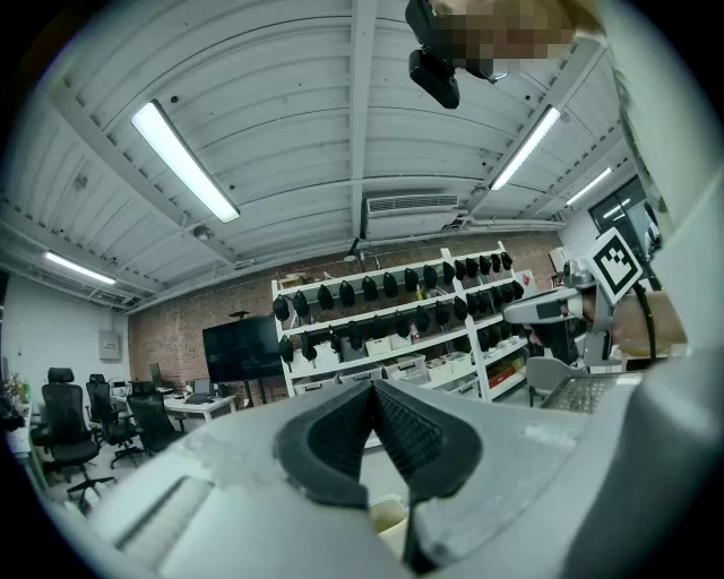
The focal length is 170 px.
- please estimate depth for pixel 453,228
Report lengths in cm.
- 260.6 cm.
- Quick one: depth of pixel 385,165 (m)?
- 1.602 m.
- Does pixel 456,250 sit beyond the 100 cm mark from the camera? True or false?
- true
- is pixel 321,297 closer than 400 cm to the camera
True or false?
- true
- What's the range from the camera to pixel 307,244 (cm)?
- About 268.1 cm.
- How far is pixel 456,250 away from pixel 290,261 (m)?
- Roughly 2.695 m in a straight line.
